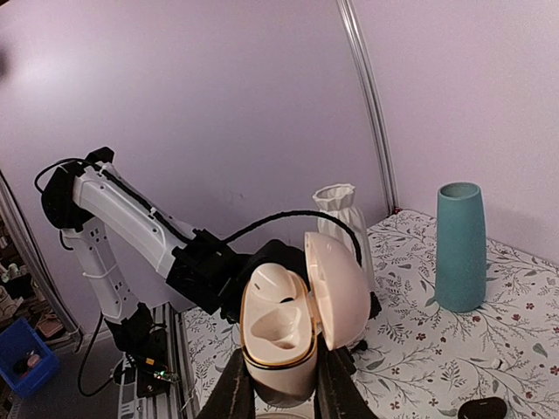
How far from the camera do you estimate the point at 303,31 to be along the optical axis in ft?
2.29

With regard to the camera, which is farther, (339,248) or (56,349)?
(56,349)

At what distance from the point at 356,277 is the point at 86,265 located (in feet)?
1.53

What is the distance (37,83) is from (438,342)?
38.41 inches

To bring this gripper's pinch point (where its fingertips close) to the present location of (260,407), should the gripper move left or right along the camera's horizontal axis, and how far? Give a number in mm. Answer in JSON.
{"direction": "left", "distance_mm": 32}

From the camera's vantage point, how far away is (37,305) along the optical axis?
88.2cm

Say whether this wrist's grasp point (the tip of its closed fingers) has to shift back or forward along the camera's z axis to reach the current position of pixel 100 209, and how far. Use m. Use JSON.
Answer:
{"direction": "forward", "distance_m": 0.248}

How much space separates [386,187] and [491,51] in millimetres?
537

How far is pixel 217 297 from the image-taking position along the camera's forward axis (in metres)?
0.33

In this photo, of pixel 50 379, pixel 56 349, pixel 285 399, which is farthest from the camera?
pixel 56 349

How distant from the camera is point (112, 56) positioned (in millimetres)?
553

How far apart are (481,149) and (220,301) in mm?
592

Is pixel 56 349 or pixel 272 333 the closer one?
pixel 272 333

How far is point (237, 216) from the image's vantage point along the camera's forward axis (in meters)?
0.75

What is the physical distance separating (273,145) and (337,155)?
0.19 metres

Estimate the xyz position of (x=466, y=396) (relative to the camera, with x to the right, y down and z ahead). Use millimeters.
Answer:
(254, 257, 294)

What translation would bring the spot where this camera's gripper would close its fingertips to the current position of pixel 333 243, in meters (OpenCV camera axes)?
(0.016, -0.040, 0.006)

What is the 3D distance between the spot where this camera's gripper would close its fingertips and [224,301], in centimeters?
25.5

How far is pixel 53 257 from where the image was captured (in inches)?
23.66

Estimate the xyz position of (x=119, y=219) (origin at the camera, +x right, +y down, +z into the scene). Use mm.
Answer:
(-204, 15, 339)

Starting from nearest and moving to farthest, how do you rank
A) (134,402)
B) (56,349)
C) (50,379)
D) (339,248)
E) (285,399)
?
(285,399) → (339,248) → (134,402) → (50,379) → (56,349)

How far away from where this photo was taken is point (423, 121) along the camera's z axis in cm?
67.1

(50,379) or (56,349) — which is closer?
(50,379)

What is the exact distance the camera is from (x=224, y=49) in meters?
0.64

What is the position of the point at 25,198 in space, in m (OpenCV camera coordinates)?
(-0.624, -0.022, 0.545)

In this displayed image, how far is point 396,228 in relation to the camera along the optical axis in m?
0.77

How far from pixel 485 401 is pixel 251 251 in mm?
637
